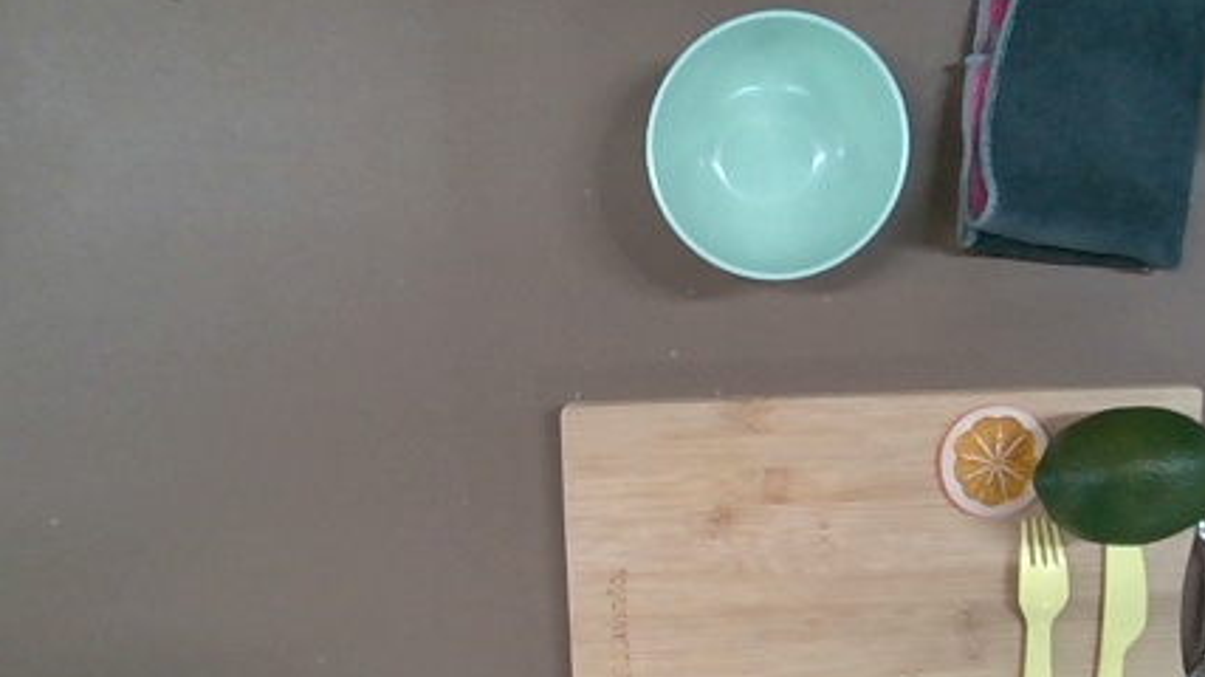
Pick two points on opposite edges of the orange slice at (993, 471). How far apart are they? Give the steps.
Physical span ~ 5.5 cm
Edge pixels: (993, 407), (993, 514)
Apparent span = 514 - 407 = 107 px
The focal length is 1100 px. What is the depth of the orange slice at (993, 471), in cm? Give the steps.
Distance = focal length * physical span / apparent span = 1100 * 5.5 / 107 = 56.5 cm
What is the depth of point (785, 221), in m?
0.541
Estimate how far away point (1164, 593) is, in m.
0.574
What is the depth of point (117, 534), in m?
0.592
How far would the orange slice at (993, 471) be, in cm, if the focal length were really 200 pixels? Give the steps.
Distance = focal length * physical span / apparent span = 200 * 5.5 / 107 = 10.3 cm
